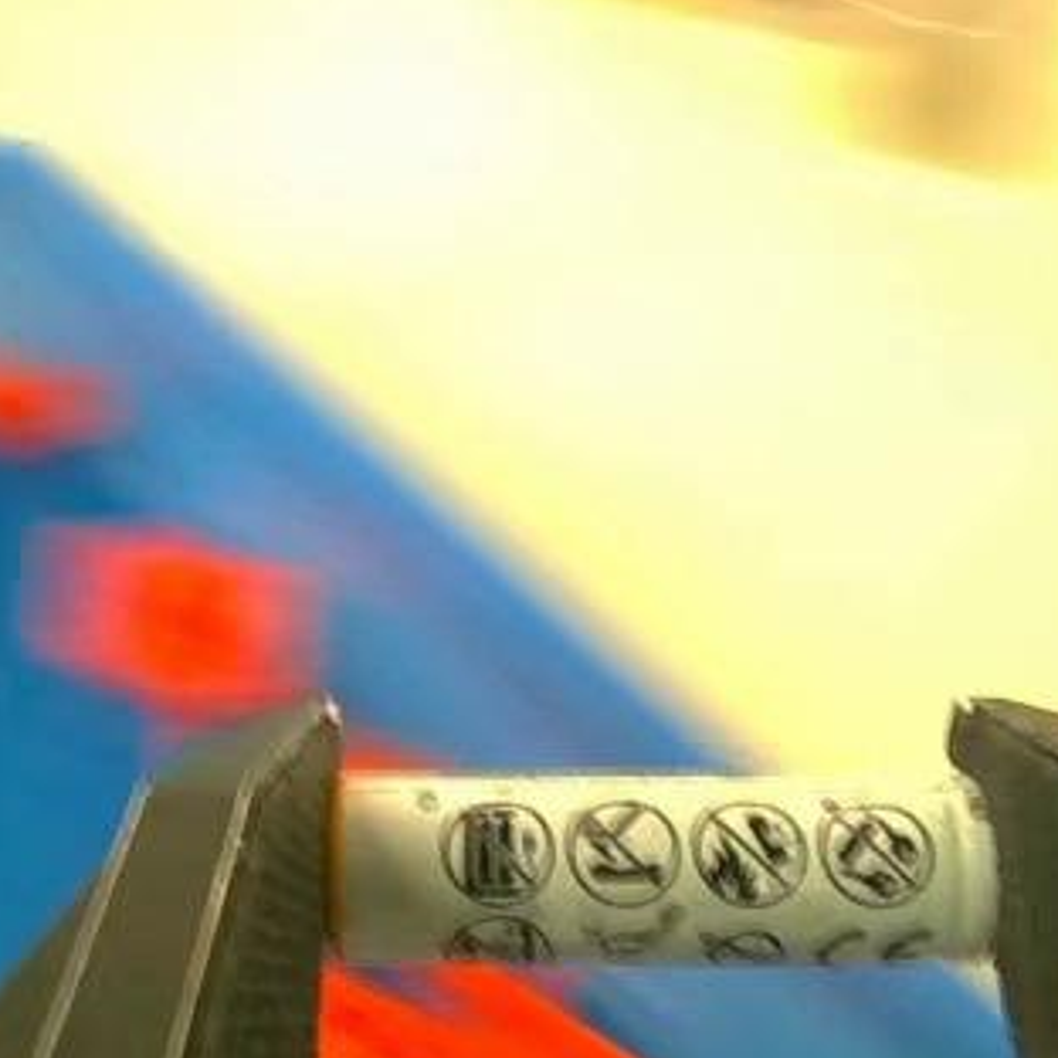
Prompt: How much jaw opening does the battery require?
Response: 0.5 inches

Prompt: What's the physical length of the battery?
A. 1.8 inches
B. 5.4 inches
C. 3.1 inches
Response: A.

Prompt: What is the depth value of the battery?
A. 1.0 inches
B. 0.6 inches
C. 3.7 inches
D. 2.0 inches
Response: C.

